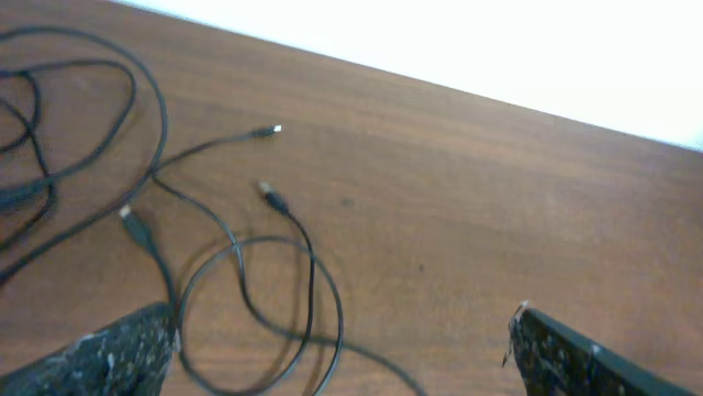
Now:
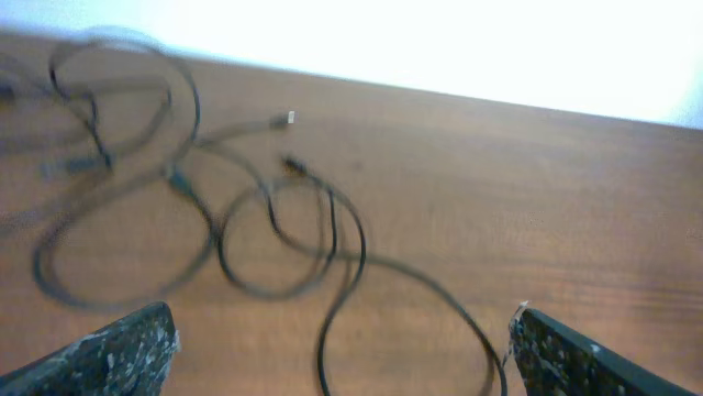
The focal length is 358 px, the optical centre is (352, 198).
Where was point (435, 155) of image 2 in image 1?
[435, 188]
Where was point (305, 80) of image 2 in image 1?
[300, 65]
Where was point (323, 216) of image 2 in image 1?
[301, 278]
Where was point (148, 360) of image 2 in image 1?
on the gripper
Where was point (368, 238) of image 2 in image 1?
[346, 313]
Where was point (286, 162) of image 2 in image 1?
[264, 195]
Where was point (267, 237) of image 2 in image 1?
[234, 308]
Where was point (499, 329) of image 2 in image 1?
out of view
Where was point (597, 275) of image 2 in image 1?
hidden
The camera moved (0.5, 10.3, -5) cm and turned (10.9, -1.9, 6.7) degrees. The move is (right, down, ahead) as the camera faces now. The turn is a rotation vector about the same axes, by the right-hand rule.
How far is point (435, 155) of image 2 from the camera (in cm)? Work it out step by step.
Match in image 1: (435, 188)
Lens distortion: small
Without the rotation = (435, 188) rotated by (-10.9, 1.9, -6.7) degrees = (451, 246)
Disparity in y = 246 - 155 = 91 px
Pixels from centre = 246 - 198 = 48 px
Depth = (focal length · move down - pixels from centre · move ahead) / disparity = (358 · 10.3 - 48 · (-5)) / 91 = (3687.4 - (-240)) / 91 = 3927.4 / 91 = 43.2 cm
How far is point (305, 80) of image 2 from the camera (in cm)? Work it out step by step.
Match in image 1: (300, 65)
Lens distortion: small
Without the rotation = (300, 65) rotated by (-10.9, 1.9, -6.7) degrees = (304, 144)
Disparity in y = 144 - 80 = 64 px
Pixels from centre = 144 - 198 = -54 px
Depth = (focal length · move down - pixels from centre · move ahead) / disparity = (358 · 10.3 - (-54) · (-5)) / 64 = (3687.4 - 270) / 64 = 3417.4 / 64 = 53.4 cm
